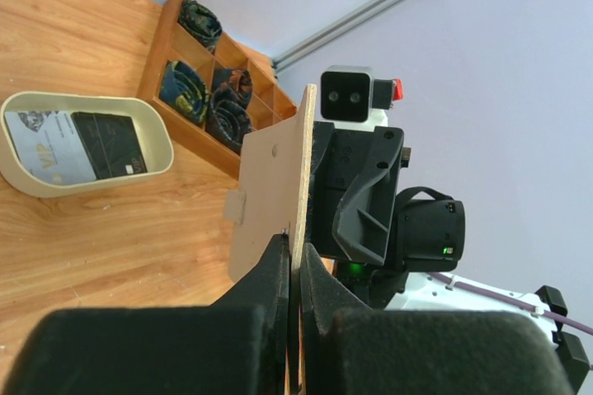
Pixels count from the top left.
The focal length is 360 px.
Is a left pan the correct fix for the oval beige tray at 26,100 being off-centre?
Yes
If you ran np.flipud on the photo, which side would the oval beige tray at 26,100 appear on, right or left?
Left
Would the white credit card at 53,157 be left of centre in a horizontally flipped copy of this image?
No
